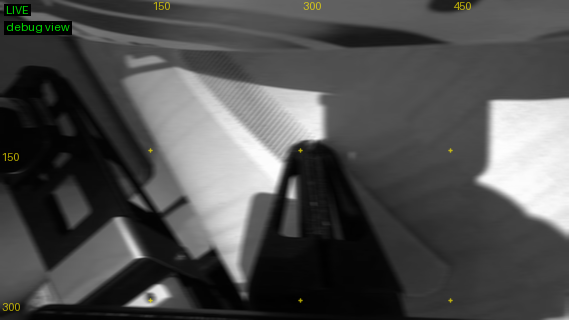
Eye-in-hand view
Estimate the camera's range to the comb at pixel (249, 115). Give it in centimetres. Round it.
14

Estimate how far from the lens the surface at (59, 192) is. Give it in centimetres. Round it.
34

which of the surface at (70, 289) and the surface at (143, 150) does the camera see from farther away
surface at (143, 150)

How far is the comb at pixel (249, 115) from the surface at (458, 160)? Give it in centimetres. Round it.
9

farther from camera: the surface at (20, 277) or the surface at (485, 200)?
surface at (20, 277)

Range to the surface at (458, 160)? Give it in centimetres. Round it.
10

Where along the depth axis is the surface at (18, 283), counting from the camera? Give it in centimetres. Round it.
106

